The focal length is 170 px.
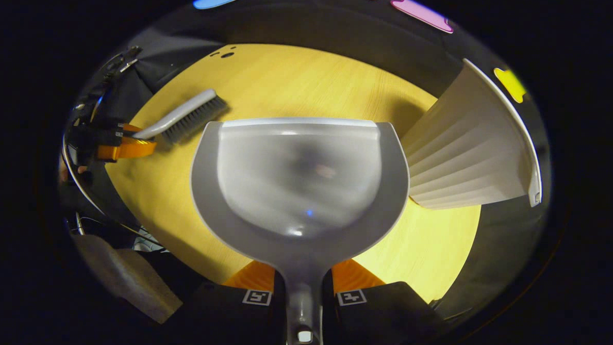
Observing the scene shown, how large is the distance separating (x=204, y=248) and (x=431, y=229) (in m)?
0.399

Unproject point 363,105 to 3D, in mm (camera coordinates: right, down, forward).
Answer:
(117, -155, 299)

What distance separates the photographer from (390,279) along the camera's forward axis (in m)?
0.196

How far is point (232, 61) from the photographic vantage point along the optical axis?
34.0cm

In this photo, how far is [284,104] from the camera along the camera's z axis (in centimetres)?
28.7

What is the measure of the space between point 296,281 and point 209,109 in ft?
1.039

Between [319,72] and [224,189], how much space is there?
35.1 cm

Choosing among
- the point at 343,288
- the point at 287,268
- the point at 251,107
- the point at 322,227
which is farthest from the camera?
the point at 251,107

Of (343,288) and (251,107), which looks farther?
(251,107)

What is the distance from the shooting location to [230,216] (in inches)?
5.87

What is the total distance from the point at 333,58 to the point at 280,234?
0.480 m

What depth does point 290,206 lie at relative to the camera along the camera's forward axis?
0.167 m

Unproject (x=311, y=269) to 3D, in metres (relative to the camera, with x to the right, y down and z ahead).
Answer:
(0.005, 0.086, 0.109)

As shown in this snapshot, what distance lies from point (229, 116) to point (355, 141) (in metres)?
0.241

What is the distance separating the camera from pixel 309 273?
10.5 cm

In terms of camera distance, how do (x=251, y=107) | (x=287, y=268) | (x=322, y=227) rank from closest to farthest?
(x=287, y=268) < (x=322, y=227) < (x=251, y=107)

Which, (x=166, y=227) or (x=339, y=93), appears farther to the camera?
(x=339, y=93)

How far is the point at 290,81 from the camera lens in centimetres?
30.9

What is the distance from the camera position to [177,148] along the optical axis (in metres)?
0.254

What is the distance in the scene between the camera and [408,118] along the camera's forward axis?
300mm

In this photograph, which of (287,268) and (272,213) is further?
(272,213)

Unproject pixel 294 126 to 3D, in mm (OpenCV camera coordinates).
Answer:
(-13, -59, 179)

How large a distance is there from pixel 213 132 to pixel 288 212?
0.136 m
